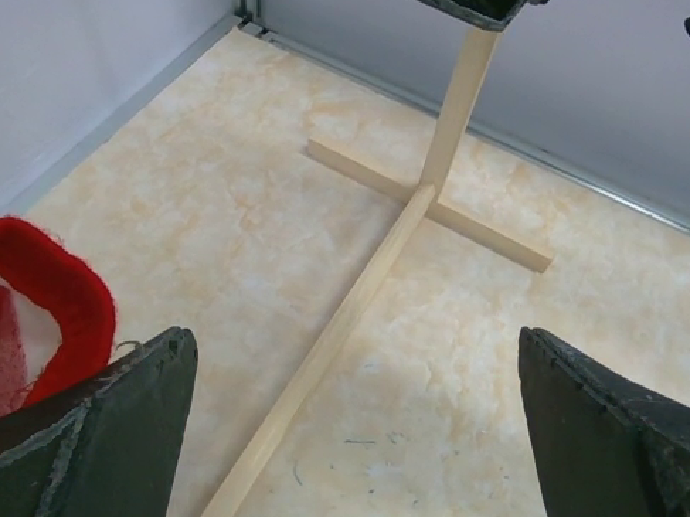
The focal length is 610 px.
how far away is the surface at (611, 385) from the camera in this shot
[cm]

The surface at (611, 385) is at a depth of 10.4 centimeters.

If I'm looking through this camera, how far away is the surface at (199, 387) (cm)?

Relative to the camera, the surface at (199, 387) sits at a depth of 49.6 centimeters.

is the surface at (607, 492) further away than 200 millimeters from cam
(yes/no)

No.

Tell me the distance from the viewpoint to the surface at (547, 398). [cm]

Relative to the camera, the surface at (547, 398) sits at a depth of 12.6 centimeters.

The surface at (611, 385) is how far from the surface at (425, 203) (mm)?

The 3D distance between the surface at (425, 203) and the surface at (611, 385) comes to 473 millimeters.

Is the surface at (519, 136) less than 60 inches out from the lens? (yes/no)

Yes.

